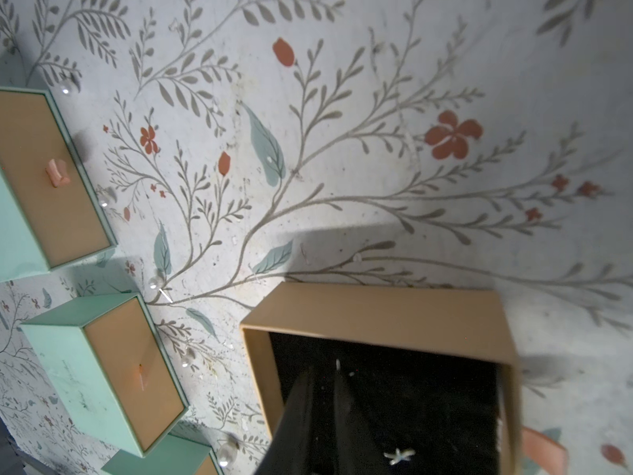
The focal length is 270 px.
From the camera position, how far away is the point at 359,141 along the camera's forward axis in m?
0.09

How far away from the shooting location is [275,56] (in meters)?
0.10

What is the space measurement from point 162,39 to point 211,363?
0.17m

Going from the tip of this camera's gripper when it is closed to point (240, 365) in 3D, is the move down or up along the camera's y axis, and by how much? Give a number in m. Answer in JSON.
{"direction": "down", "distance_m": 0.022}

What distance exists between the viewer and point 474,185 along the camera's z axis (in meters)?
0.08

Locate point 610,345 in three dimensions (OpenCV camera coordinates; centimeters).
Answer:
(9.2, 3.1, 8.0)

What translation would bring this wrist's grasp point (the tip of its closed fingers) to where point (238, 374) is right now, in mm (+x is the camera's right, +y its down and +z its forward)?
(-51, 29, 70)

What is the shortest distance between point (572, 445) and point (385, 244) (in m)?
0.10

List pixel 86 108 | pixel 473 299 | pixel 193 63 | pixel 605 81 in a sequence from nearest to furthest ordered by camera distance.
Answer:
pixel 605 81, pixel 473 299, pixel 193 63, pixel 86 108

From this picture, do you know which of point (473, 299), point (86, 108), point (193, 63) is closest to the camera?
point (473, 299)

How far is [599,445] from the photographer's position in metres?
0.09

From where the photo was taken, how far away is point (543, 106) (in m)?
0.07

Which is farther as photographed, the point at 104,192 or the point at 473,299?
the point at 104,192

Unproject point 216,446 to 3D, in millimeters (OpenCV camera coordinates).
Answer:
(-75, 147, 207)

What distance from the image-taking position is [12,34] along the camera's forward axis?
0.16 m

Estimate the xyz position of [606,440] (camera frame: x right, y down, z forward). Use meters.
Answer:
(0.100, 0.065, 0.089)

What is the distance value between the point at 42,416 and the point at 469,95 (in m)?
0.60

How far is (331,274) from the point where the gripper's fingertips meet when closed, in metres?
0.04

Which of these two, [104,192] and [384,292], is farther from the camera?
[104,192]

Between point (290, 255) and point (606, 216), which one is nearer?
point (606, 216)

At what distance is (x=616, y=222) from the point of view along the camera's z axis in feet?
0.23

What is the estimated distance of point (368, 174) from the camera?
0.10 m

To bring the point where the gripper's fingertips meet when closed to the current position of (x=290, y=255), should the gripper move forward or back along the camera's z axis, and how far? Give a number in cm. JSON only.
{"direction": "forward", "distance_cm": 2.6}

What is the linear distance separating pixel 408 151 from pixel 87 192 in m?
0.19

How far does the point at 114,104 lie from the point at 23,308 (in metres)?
0.28

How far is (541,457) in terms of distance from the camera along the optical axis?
0.326 feet

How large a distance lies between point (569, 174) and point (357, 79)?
6.8 centimetres
